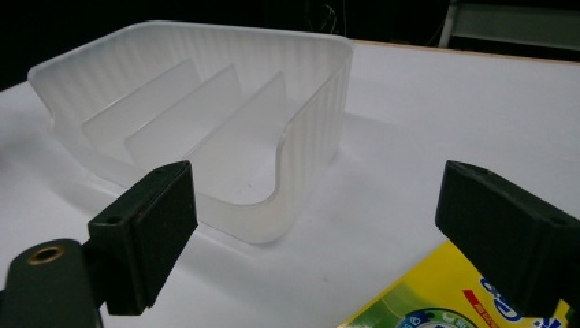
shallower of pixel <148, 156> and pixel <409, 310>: pixel <409, 310>
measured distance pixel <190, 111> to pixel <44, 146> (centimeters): 19
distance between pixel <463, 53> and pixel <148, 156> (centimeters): 39
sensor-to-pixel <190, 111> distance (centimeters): 26
